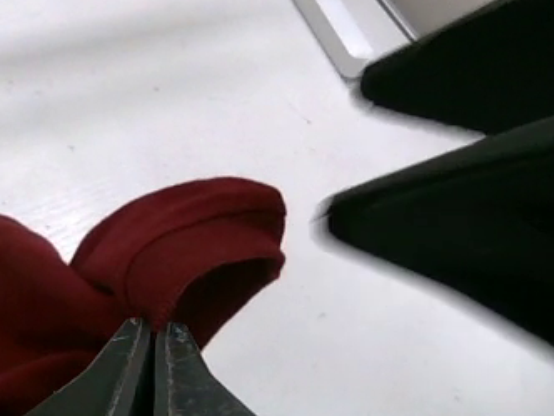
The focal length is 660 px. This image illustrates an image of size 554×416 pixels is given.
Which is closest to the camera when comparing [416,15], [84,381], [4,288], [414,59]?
[84,381]

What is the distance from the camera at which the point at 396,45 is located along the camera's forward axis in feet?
2.069

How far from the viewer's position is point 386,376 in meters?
0.431

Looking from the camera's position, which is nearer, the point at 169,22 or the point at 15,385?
the point at 15,385

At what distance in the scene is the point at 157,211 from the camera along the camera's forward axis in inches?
6.51

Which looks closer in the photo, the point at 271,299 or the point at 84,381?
the point at 84,381

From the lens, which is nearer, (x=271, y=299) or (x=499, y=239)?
(x=499, y=239)

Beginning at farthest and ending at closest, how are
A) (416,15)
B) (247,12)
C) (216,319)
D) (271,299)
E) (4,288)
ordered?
(416,15) → (247,12) → (271,299) → (4,288) → (216,319)

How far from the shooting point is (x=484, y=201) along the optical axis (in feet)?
0.438

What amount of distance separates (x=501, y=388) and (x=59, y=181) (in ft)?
1.097

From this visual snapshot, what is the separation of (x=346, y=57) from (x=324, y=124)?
70mm

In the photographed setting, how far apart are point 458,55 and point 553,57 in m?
0.024

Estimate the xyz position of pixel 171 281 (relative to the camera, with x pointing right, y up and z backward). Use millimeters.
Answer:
(-24, -17, -147)

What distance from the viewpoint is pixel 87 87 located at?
0.433 metres

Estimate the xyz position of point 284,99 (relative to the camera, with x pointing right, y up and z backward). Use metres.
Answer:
(0.004, 0.083, -0.522)

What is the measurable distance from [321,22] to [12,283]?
0.425 meters

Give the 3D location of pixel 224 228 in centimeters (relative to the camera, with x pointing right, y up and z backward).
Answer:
(-1.4, -0.5, -16.6)

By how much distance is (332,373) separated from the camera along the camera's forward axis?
16.21 inches

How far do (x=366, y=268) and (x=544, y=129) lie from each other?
348 mm

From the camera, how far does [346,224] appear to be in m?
0.146

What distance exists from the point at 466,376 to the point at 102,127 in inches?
11.81

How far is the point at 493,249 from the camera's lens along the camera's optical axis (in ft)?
0.455

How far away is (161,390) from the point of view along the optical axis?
9.8 centimetres
